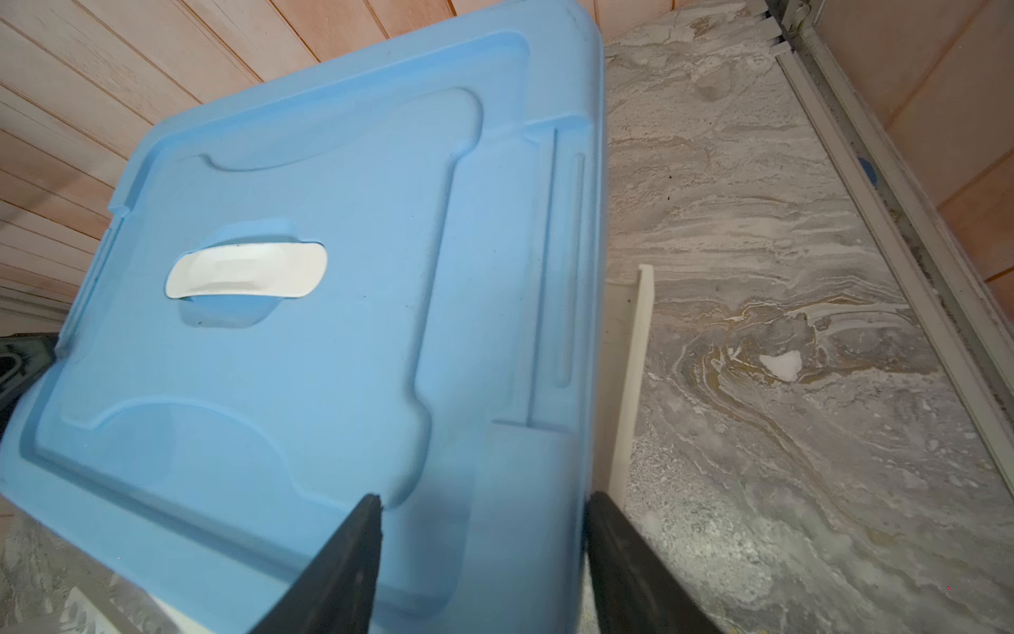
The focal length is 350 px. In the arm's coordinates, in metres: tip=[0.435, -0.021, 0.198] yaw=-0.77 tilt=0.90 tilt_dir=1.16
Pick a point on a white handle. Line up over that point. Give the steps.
White handle: pixel (280, 269)
Going straight down, the gripper lands at: (478, 512)
Error right in the image ~ -0.094 m
Error up in the image ~ 0.086 m
Image right, in the arm's axes = (cos(yaw), sin(yaw)) = (cos(-0.77), sin(-0.77)) = (0.718, -0.696)
Image up, in the arm's axes = (-sin(yaw), cos(yaw)) = (0.696, 0.718)
Move = error right * image right + error up * image up = -0.094 * (0.718, -0.696) + 0.086 * (0.696, 0.718) = (-0.008, 0.127) m
Goal = tip + move = (0.435, -0.021) + (-0.008, 0.127) = (0.427, 0.106) m
Length of the move = sqrt((-0.008)**2 + 0.127**2) = 0.127 m
Lined up already (within 0.02 m)? 0.127 >= 0.02, so no
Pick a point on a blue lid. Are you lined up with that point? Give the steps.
Blue lid: pixel (216, 419)
Going straight down, the gripper lands at: (478, 512)
Error right in the image ~ -0.115 m
Error up in the image ~ 0.027 m
Image right, in the arm's axes = (cos(yaw), sin(yaw)) = (cos(-0.77), sin(-0.77)) = (0.718, -0.696)
Image up, in the arm's axes = (-sin(yaw), cos(yaw)) = (0.696, 0.718)
Move = error right * image right + error up * image up = -0.115 * (0.718, -0.696) + 0.027 * (0.696, 0.718) = (-0.064, 0.099) m
Goal = tip + move = (0.435, -0.021) + (-0.064, 0.099) = (0.371, 0.078) m
Length of the move = sqrt((-0.064)**2 + 0.099**2) = 0.118 m
Lined up (within 0.02 m)? 0.118 >= 0.02, so no
